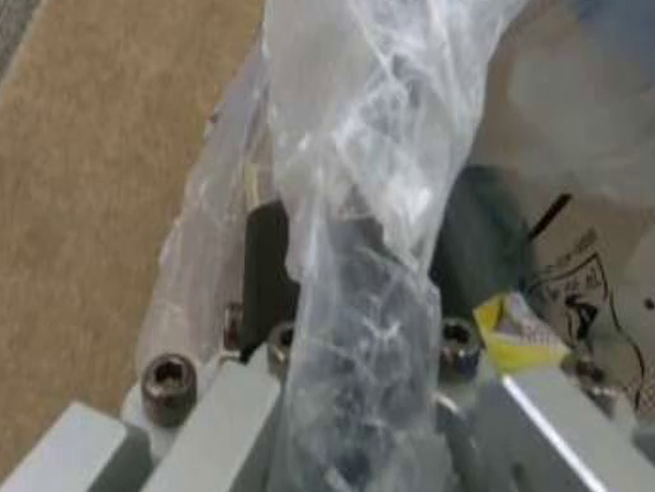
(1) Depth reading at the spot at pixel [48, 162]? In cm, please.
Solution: About 49.5 centimetres.
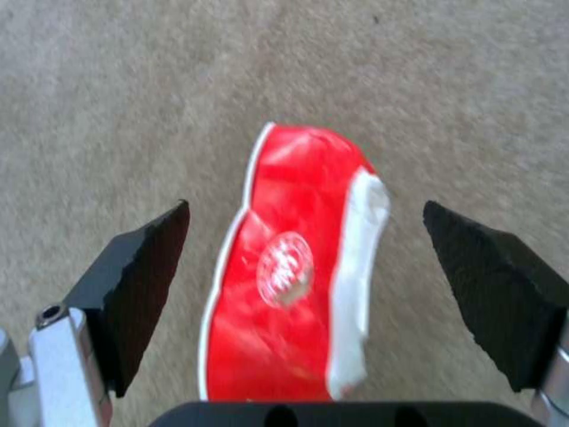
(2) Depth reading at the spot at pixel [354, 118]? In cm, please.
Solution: About 23.3 centimetres.
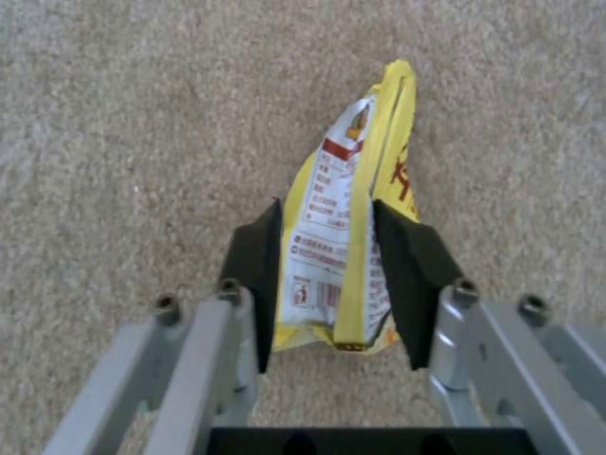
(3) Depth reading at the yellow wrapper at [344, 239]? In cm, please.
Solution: About 12.3 centimetres.
